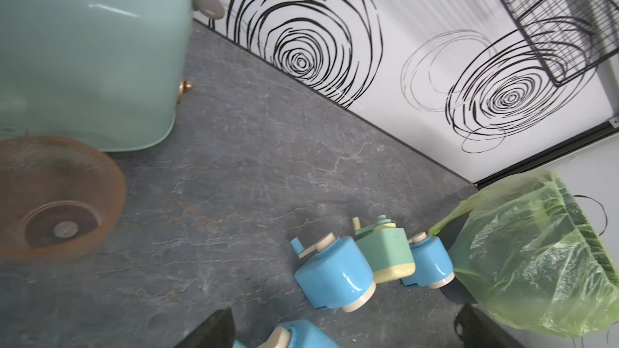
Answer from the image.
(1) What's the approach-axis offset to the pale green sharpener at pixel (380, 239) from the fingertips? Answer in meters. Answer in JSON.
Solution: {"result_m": 0.209}
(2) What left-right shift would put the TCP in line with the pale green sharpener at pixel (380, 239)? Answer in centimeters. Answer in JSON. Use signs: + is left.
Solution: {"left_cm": -4.9}
